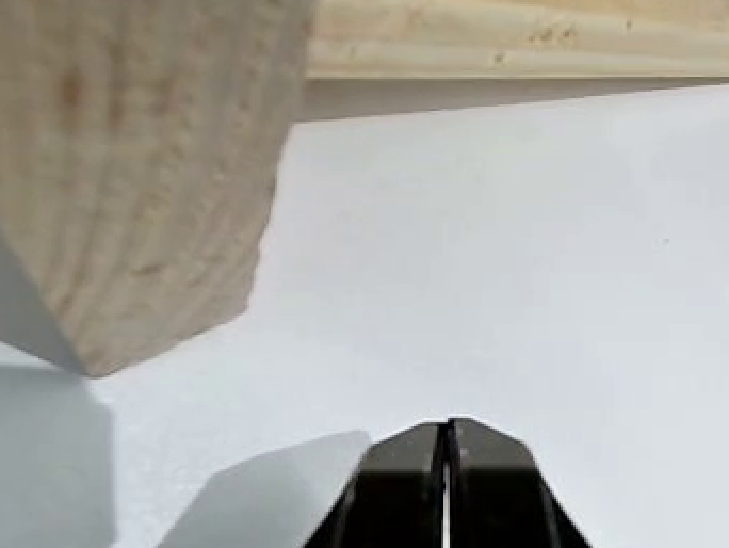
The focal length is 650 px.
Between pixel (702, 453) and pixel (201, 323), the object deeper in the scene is pixel (702, 453).
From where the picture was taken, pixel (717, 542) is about 13.3 centimeters away.
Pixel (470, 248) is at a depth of 14.1 centimeters.
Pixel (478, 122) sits 15.7 centimeters from the camera.
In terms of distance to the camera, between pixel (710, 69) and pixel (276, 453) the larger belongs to pixel (710, 69).
